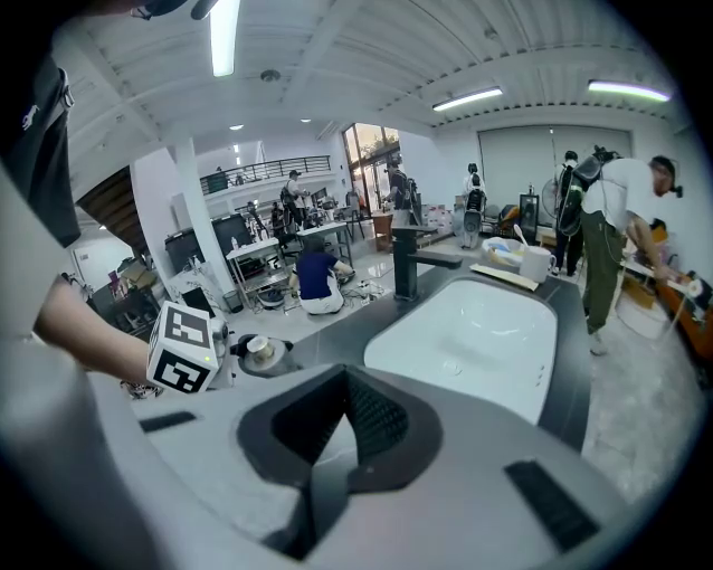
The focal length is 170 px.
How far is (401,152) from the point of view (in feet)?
13.548

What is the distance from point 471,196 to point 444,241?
1.137m

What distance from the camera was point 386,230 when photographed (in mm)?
3024

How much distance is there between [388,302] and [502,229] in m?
3.799

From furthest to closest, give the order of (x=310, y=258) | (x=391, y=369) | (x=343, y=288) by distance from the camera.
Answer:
1. (x=343, y=288)
2. (x=310, y=258)
3. (x=391, y=369)

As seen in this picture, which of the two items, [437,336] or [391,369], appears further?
[437,336]

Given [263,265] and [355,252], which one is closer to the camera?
[263,265]

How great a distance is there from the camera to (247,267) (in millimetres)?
2387

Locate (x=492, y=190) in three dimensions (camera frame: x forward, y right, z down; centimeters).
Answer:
(297.8, 312.0, -214.3)

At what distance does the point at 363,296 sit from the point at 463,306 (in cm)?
148.6

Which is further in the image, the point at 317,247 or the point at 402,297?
the point at 317,247

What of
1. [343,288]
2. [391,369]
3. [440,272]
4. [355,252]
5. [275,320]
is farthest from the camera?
[355,252]

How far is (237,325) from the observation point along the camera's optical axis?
1.788 metres

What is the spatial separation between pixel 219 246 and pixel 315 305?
1756 millimetres

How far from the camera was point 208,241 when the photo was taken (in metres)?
1.736

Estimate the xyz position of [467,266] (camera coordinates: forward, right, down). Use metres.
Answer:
(0.515, 0.377, -0.062)

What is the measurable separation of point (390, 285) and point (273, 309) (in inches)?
60.18

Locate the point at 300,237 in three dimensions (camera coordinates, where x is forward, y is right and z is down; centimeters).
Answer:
(225.1, -79.2, -67.2)

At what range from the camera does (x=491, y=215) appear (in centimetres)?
310.7

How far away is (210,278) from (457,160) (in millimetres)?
5442

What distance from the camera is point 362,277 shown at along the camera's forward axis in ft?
7.786

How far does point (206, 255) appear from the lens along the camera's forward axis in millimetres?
1749

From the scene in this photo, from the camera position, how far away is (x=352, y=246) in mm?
3066
